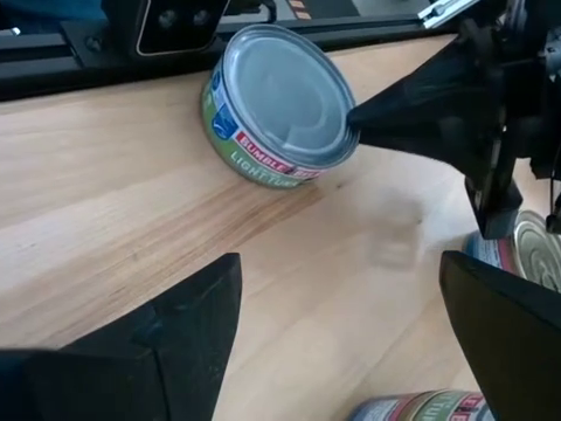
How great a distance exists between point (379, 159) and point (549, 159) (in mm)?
110

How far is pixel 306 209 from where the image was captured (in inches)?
8.69

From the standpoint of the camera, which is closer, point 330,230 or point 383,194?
point 330,230

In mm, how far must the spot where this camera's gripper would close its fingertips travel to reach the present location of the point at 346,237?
123

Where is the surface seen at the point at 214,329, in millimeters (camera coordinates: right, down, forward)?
(-14, 26, 84)

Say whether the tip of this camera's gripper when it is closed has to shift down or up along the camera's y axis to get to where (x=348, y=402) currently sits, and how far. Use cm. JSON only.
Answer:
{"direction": "down", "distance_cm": 7.9}

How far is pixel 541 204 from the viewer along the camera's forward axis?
39.8 centimetres

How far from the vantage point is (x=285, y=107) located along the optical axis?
0.200m

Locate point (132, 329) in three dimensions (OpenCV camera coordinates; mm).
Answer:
(-25, 20, 65)

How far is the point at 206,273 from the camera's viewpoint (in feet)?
0.297

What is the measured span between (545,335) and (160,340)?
6.5 cm

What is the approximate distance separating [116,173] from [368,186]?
0.525ft

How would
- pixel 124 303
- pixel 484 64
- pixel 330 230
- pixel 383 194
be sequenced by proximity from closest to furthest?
pixel 124 303 < pixel 484 64 < pixel 330 230 < pixel 383 194

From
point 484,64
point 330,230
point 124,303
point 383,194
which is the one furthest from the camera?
point 383,194

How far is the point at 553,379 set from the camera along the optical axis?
6.2 cm

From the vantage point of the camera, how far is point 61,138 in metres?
0.162

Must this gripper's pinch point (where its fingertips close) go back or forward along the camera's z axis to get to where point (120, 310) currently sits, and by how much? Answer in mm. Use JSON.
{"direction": "forward", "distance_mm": 43}

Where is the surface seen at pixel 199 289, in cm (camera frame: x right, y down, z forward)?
(-1.7, 1.7, 8.1)

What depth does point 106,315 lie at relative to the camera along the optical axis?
14.8 centimetres

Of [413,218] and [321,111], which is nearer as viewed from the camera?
[321,111]

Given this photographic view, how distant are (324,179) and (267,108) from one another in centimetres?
6.5

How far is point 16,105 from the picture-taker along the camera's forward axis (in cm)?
15.7

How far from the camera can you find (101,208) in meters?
0.161

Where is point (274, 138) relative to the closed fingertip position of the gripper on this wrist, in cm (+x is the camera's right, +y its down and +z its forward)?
(-1.9, -5.4, 7.9)

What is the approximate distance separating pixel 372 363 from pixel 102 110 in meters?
0.187

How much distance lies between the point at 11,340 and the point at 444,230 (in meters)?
0.271

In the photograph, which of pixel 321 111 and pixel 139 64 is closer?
pixel 139 64
